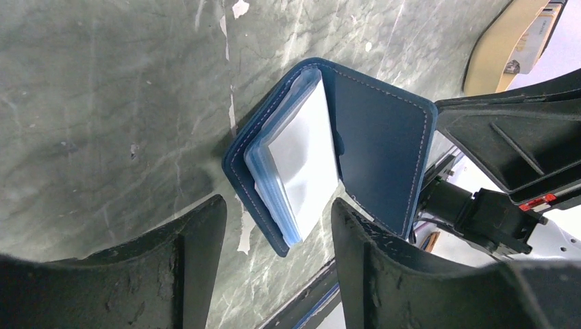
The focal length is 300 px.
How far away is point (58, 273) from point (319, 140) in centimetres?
14.4

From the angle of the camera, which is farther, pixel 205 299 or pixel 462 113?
pixel 462 113

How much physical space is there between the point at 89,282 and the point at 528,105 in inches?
8.72

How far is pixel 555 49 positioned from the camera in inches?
20.87

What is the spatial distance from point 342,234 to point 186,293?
0.197 feet

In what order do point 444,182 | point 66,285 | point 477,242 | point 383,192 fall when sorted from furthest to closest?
point 444,182, point 477,242, point 383,192, point 66,285

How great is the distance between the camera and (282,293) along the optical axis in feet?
0.91

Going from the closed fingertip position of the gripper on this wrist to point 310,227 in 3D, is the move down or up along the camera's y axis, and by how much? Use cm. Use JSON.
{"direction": "down", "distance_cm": 2.4}

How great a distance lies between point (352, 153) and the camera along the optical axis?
0.586 ft

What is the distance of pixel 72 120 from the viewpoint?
98 mm

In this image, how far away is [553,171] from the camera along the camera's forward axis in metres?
0.18

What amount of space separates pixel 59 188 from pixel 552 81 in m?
0.26

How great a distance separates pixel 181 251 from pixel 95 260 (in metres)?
0.02

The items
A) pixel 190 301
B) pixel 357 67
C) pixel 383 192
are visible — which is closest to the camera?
pixel 190 301

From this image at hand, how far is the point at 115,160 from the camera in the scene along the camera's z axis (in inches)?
4.49

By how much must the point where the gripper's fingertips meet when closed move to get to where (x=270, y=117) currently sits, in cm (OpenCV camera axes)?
(-0.4, -4.3, 0.5)

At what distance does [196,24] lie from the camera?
11.5cm

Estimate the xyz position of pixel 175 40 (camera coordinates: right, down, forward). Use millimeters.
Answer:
(-43, -48, 112)

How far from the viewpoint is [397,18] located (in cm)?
21.7

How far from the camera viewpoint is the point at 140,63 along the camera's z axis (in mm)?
106

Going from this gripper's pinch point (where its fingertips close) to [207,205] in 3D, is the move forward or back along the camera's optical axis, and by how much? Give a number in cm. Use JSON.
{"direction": "back", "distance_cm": 2.3}

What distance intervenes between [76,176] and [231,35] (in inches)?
3.25

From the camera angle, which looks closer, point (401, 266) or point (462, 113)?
point (401, 266)

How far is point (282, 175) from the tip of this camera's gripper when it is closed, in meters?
0.02

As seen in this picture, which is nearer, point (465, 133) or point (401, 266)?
point (401, 266)

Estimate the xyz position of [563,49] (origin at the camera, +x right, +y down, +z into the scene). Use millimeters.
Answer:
(488, -209, 522)

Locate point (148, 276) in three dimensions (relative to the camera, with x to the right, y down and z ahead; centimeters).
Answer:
(-3.3, 2.5, 6.8)
